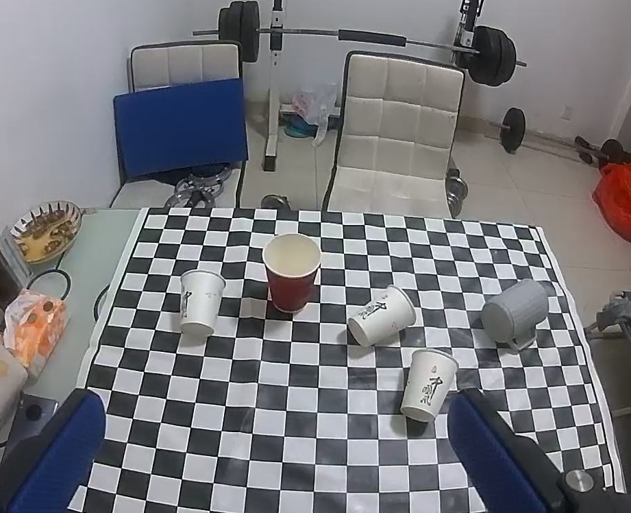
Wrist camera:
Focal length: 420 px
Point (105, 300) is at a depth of 67 centimetres.
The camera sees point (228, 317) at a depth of 67 centimetres.
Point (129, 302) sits 67 centimetres from the camera.
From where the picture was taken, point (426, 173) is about 146 centimetres away.
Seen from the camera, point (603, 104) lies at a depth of 241 centimetres.
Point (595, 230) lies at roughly 207 centimetres from the camera.
